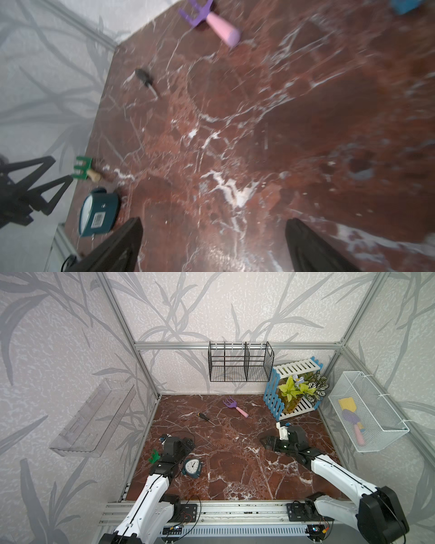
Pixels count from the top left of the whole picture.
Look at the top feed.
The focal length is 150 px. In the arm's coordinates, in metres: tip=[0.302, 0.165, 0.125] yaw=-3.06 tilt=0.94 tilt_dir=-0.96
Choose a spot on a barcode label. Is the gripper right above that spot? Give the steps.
Barcode label: pixel (97, 221)
Going straight down, the gripper lands at: (268, 207)
Offset right in the picture ≈ -0.362 m
Offset up in the picture ≈ -0.046 m
Picture right, in the arm's axes = (cos(yaw), sin(yaw)) = (cos(-3.06), sin(-3.06)) = (-0.997, -0.082)
Picture up, in the arm's axes = (-sin(yaw), cos(yaw)) = (0.082, -0.997)
Move = offset right · picture right + offset up · picture up = -0.362 · (-0.997, -0.082) + (-0.046) · (0.082, -0.997) = (0.357, 0.076) m
Target = tip + move = (0.302, 0.165) + (0.357, 0.076) = (0.659, 0.241) m
Distance to move = √(0.357² + 0.076²) = 0.365 m
Lined up (within 0.02 m)? 0.365 ≥ 0.02, so no
